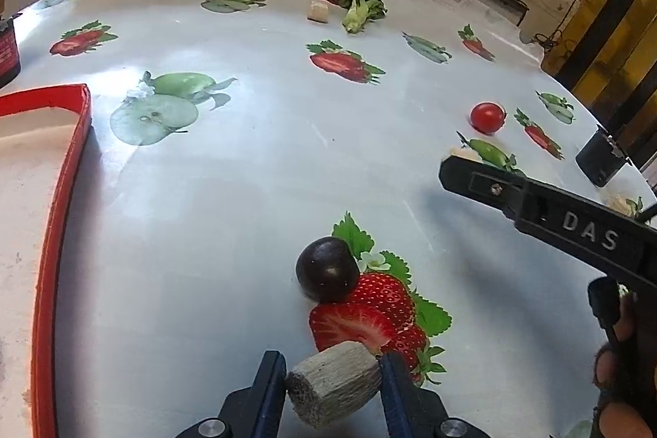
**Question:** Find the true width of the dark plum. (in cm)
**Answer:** Approx. 2.6 centimeters.

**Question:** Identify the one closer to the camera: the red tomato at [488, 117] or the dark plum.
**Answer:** The dark plum.

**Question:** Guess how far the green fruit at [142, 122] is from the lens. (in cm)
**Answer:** Approx. 18.9 centimeters.

